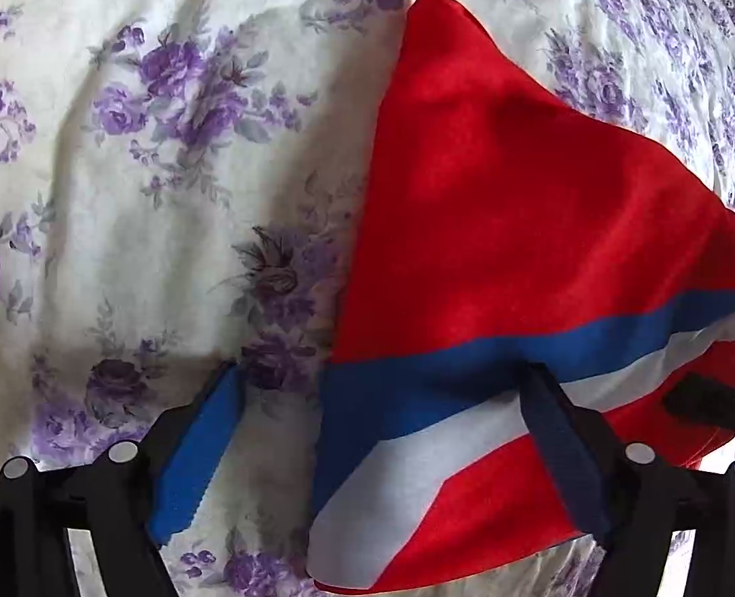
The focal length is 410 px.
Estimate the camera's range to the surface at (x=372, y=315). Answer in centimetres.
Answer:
~10.1 centimetres.
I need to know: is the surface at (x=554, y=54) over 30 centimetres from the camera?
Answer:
Nope.
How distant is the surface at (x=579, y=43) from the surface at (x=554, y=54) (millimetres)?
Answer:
~27 millimetres.
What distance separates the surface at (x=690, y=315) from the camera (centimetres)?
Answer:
~11.5 centimetres.
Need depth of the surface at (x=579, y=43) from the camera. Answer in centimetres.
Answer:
~14.6 centimetres.
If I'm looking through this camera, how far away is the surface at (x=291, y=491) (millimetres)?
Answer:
~101 millimetres.
